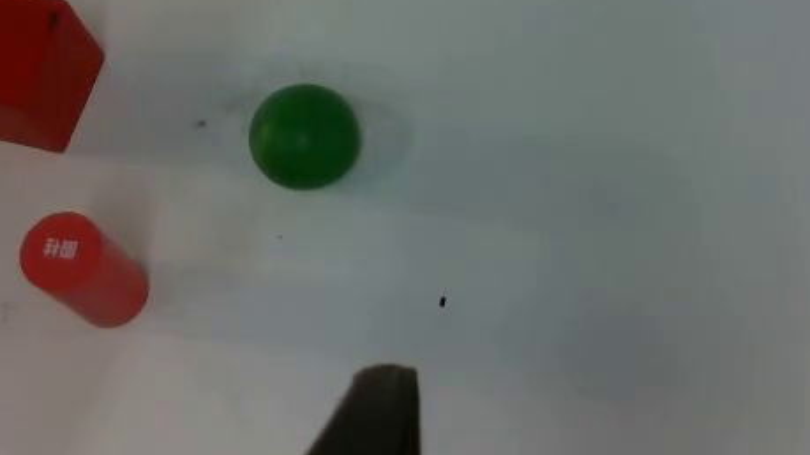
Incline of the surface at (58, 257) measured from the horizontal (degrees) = 3
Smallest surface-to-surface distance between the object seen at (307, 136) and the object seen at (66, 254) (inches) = 2.3
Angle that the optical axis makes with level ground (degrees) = 70
